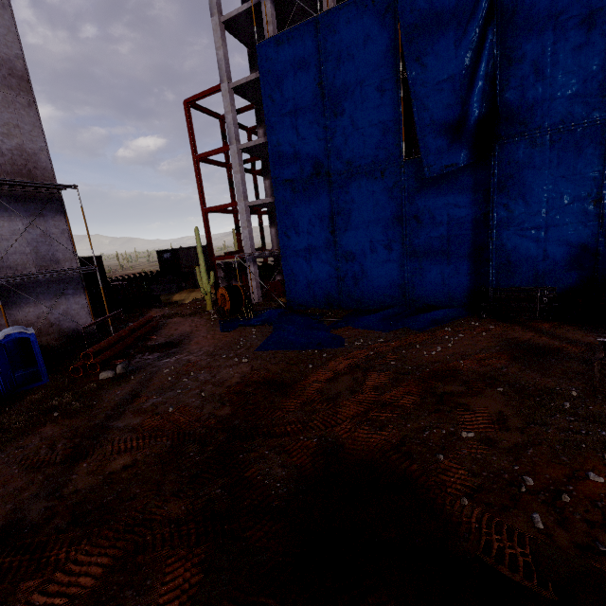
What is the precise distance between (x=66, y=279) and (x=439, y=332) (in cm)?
1872

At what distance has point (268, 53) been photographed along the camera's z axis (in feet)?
57.7

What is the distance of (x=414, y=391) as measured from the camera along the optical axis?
8.64 metres

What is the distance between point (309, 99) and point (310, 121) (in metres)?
1.11

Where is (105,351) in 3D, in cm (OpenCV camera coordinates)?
(-887, 219, 1361)

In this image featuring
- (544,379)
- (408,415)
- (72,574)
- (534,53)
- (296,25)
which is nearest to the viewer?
(72,574)

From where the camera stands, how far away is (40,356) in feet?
40.1

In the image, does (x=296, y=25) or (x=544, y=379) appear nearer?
(x=544, y=379)

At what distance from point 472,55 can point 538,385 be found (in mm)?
14303

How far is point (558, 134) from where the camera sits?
42.4ft

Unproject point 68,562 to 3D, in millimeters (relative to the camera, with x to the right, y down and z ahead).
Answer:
(-3743, 4152, 4840)

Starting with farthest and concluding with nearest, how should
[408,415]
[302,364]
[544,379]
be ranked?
[302,364] → [544,379] → [408,415]

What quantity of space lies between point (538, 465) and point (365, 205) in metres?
14.3

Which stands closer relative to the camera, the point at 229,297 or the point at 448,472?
the point at 448,472

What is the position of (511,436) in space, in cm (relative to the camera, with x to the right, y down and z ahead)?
(448, 287, 650)

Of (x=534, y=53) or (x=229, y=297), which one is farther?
(x=229, y=297)

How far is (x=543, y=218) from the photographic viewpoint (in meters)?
13.8

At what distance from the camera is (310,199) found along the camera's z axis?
728 inches

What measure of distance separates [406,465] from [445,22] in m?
18.0

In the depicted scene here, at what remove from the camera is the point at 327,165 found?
17547mm

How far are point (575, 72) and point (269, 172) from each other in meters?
19.4

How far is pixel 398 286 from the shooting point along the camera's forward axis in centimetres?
1734

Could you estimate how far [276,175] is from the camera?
62.7ft
